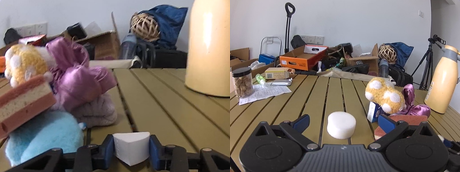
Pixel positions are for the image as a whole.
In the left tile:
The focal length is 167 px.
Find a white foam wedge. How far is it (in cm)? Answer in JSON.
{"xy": [131, 148], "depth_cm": 11.7}
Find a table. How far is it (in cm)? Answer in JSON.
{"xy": [198, 117], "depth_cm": 24.5}
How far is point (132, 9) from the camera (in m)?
1.022
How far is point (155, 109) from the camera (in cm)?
27.1
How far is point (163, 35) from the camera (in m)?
0.937
